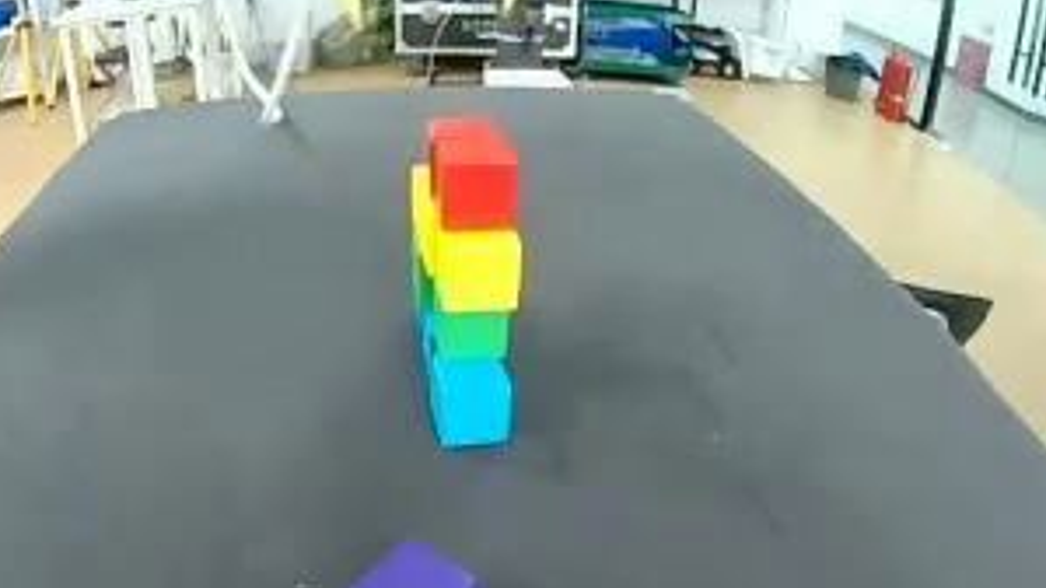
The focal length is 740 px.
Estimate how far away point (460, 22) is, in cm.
347.4
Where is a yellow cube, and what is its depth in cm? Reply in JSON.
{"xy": [477, 264], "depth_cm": 29.0}
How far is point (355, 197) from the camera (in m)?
0.543
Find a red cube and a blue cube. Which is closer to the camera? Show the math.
Red cube: at (470, 159), depth: about 28.4 cm
Blue cube: at (470, 393), depth: about 31.4 cm
Depths: 28.4 < 31.4
Closer to the camera: red cube
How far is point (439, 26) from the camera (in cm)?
351.0
